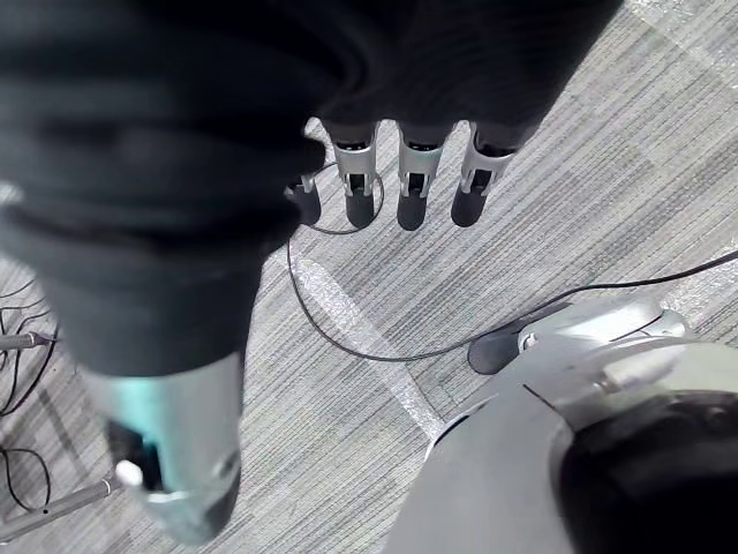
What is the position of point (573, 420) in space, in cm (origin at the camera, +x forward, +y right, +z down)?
(13.2, 8.1, 5.0)

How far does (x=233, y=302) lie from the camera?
6.3cm

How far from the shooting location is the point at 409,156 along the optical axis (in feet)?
0.46

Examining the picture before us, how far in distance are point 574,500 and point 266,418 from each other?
686 millimetres

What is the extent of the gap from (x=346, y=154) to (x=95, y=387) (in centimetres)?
11.0

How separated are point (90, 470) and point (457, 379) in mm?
911

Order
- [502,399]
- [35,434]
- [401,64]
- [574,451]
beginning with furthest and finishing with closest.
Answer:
1. [35,434]
2. [502,399]
3. [574,451]
4. [401,64]

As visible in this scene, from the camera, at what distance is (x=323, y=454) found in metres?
0.67

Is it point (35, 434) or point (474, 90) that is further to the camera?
point (35, 434)

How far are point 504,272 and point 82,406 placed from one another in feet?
3.35

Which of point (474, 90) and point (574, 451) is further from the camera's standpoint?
point (574, 451)

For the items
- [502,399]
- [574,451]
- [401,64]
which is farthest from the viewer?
[502,399]

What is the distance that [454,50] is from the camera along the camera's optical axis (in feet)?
0.22

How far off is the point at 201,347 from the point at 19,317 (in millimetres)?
1267

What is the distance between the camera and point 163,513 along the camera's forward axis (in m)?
0.07

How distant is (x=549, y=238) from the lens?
1.863 feet

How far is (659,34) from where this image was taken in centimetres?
52.3

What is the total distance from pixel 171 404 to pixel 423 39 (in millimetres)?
82

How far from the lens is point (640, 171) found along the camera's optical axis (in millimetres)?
530

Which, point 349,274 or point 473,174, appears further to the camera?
point 349,274

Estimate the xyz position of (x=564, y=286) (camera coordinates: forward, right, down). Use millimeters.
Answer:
(559, 328, -6)

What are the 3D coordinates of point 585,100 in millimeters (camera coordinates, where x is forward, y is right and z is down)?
(556, 361, -303)

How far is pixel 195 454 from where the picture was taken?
0.232 ft
